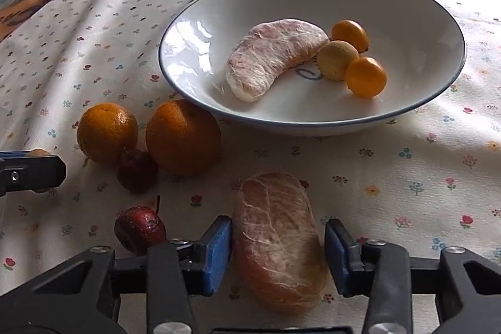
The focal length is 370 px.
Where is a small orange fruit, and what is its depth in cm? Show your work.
Position in the image: (367, 79)
Endpoints: (351, 63), (380, 92)
Apparent span = sqrt((380 - 351)^2 + (92 - 63)^2) = 41 px
Real span ≈ 2.5 cm
Distance = focal length * real span / apparent span = 370 * 2.5 / 41 = 22.6 cm
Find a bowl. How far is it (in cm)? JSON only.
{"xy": [418, 43], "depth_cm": 24.8}
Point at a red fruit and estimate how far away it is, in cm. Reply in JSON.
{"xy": [141, 227], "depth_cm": 15.3}
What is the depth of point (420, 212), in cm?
17.4
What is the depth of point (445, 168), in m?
0.191
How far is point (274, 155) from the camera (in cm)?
20.9
